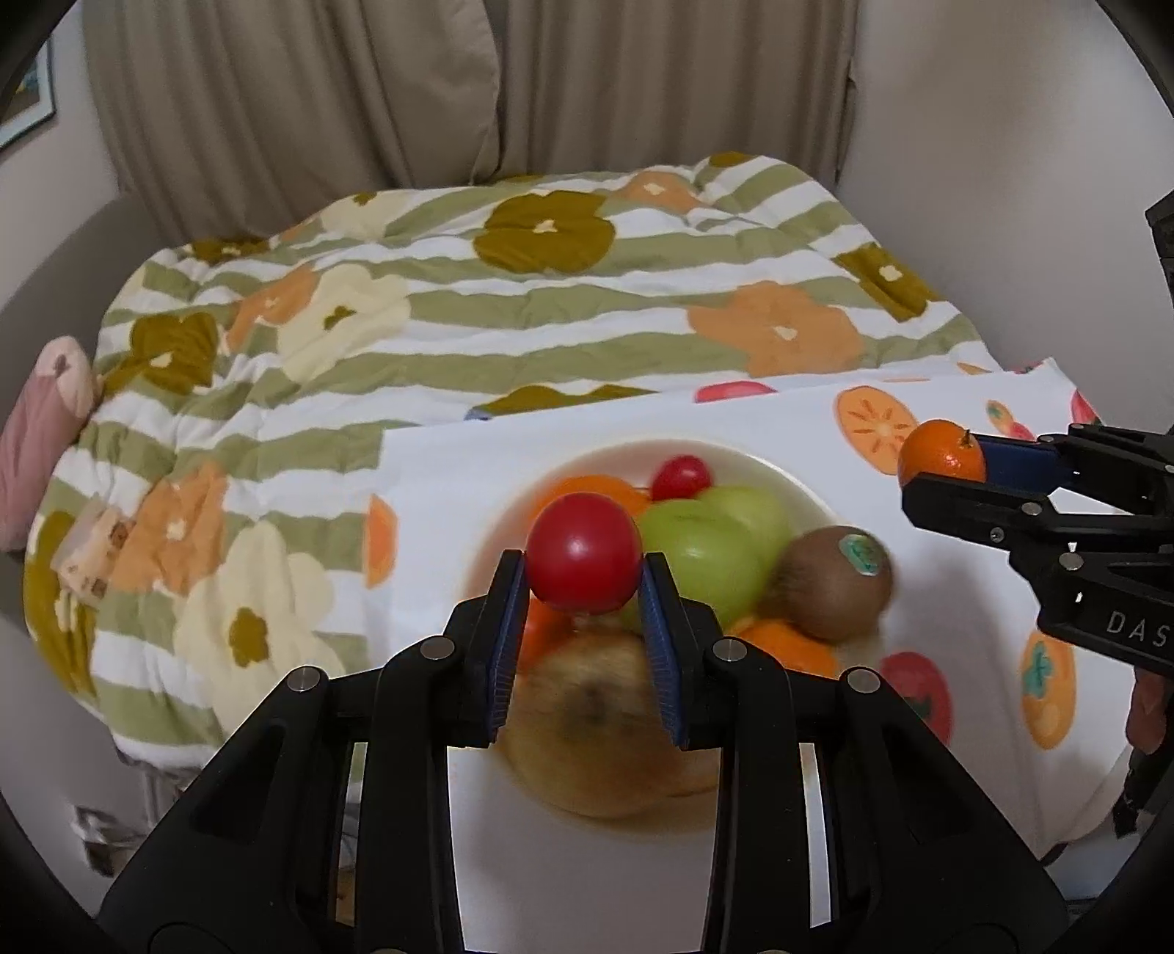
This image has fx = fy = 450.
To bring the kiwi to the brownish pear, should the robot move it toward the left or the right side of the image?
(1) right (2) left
(2) left
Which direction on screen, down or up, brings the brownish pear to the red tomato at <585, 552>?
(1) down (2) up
(2) up
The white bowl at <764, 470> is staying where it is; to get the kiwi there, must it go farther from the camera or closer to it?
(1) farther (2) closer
(1) farther
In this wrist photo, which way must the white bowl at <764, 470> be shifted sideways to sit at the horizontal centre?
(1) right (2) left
(2) left
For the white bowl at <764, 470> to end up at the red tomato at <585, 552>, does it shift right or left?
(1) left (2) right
(1) left
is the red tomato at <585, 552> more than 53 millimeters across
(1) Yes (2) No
(2) No
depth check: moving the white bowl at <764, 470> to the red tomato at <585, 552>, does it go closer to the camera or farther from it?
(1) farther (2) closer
(2) closer
